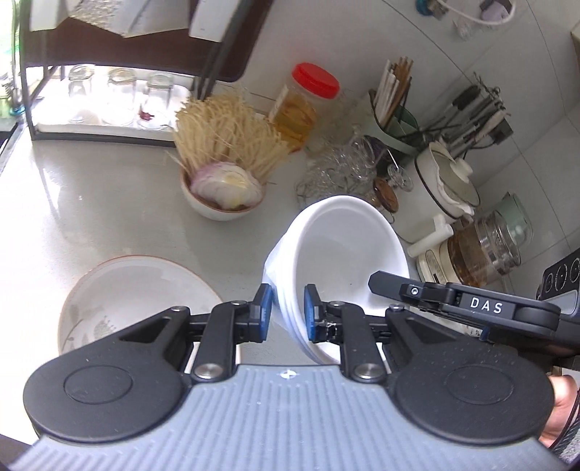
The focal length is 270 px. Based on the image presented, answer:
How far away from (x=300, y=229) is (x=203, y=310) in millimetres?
177

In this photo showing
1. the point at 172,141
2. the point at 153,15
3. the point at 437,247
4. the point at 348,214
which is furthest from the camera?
the point at 437,247

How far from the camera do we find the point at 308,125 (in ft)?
1.624

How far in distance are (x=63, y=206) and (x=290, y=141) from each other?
415 millimetres

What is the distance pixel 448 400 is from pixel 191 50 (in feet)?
1.434

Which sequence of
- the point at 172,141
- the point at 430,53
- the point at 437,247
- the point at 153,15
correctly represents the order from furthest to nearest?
the point at 437,247 > the point at 430,53 > the point at 172,141 > the point at 153,15

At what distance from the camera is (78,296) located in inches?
7.69

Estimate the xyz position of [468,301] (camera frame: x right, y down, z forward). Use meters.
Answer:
(0.115, 0.047, 0.143)

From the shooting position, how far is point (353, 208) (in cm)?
18.3

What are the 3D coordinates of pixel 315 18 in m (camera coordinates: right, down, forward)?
(0.044, -0.368, 0.372)

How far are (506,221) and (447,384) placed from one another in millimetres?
643

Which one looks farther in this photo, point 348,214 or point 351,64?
point 351,64

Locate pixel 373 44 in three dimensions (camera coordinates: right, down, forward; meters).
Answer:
(0.165, -0.362, 0.428)

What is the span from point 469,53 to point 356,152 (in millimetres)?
435

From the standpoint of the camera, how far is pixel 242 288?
348mm

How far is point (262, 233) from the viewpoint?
0.408 metres

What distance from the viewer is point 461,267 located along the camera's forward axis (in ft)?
1.726

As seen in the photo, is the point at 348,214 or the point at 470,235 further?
the point at 470,235

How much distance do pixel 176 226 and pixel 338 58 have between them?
0.427m

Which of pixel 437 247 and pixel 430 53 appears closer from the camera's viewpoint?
pixel 430 53

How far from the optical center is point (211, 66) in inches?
11.67

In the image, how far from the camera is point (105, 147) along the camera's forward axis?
0.334 metres

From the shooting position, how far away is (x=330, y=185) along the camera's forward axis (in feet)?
1.329
